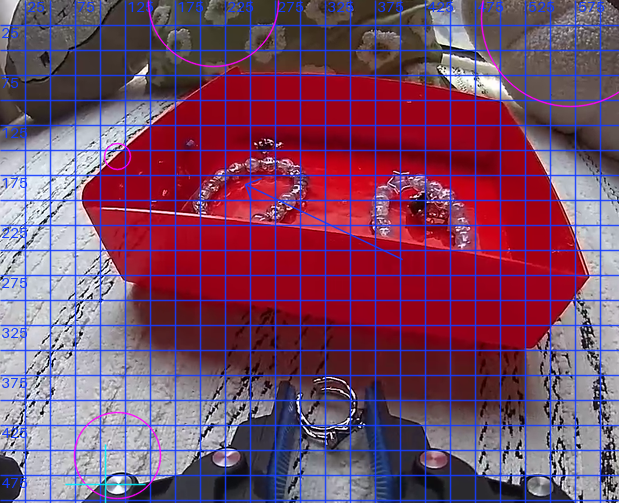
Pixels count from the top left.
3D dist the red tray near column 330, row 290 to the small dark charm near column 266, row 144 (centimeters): 15.0
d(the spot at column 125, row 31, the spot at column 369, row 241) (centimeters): 49.0
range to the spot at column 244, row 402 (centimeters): 12.8
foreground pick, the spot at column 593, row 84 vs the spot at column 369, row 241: spot at column 369, row 241
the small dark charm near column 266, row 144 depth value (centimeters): 24.6
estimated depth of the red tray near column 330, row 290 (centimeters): 13.3
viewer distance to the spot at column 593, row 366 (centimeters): 12.7
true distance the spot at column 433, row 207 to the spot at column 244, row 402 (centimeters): 14.1
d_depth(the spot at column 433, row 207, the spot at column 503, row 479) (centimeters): 9.4
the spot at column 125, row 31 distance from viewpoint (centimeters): 37.8
